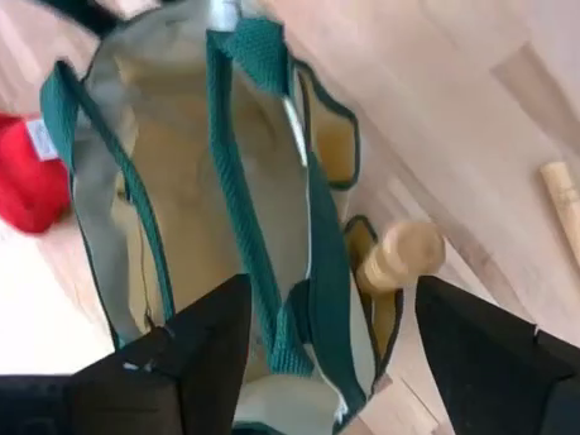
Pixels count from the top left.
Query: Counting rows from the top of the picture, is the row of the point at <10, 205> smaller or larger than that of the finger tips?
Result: The row number is smaller for the point at <10, 205>.
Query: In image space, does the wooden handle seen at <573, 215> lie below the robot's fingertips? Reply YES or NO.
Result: NO.
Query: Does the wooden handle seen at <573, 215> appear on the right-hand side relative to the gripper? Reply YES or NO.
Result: YES
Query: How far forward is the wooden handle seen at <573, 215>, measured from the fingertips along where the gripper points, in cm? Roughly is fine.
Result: About 15cm along the axis.
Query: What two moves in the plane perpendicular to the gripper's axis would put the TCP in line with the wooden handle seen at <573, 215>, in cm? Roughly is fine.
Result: Move the gripper 16cm right and 2cm down.
